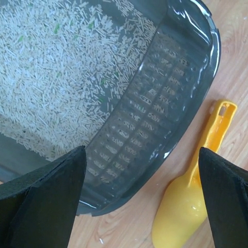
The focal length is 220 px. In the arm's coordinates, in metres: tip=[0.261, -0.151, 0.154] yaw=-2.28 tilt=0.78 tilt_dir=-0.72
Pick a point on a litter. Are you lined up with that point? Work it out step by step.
Litter: at (24, 67)
Spot straight below the gripper: (141, 135)
Error right in the picture ≈ -0.142 m
Error up in the picture ≈ 0.073 m
Picture right, in the arm's axes = (cos(yaw), sin(yaw)) = (cos(-2.28), sin(-2.28)) = (-0.651, -0.759)
Picture up, in the arm's axes = (-sin(yaw), cos(yaw)) = (0.759, -0.651)
Move = error right × picture right + error up × picture up = -0.142 × (-0.651, -0.759) + 0.073 × (0.759, -0.651) = (0.148, 0.060) m
Goal = tip + move = (0.261, -0.151) + (0.148, 0.060) = (0.409, -0.091) m
Distance to move = √(0.148² + 0.060²) = 0.160 m
Lined up (within 0.02 m)? 0.160 ≥ 0.02, so no
